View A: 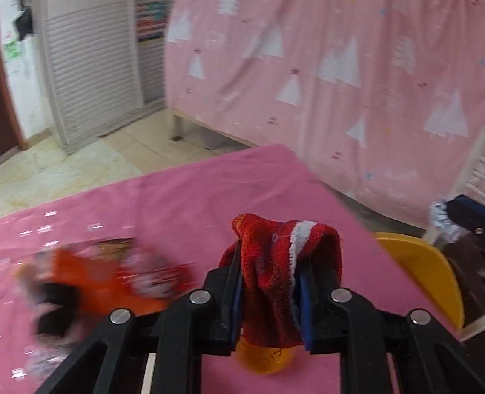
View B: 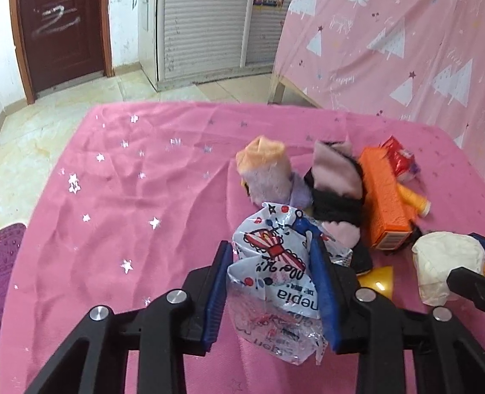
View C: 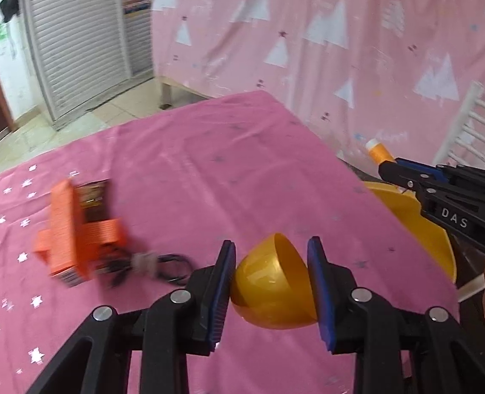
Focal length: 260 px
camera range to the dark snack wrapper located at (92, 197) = 227 millimetres.
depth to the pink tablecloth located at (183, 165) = 277 millimetres.
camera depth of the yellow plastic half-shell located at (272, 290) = 89 millimetres.
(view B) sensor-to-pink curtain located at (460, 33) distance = 657 millimetres.
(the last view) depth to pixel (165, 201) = 245 millimetres.
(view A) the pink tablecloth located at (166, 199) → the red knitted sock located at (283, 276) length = 252 millimetres.
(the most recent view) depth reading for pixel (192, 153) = 290 millimetres.
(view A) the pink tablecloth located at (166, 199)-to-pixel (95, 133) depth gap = 1487 millimetres.
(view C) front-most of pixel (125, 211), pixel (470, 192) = Pixel (470, 192).
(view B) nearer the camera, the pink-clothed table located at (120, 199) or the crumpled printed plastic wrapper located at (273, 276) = The crumpled printed plastic wrapper.
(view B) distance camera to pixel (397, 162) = 236 millimetres.
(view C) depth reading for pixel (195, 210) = 239 millimetres.
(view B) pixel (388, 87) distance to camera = 1044 millimetres.
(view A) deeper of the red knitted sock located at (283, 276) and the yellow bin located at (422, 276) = The yellow bin.
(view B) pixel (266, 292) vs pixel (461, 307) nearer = Pixel (266, 292).
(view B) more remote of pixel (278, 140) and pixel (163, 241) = Pixel (278, 140).
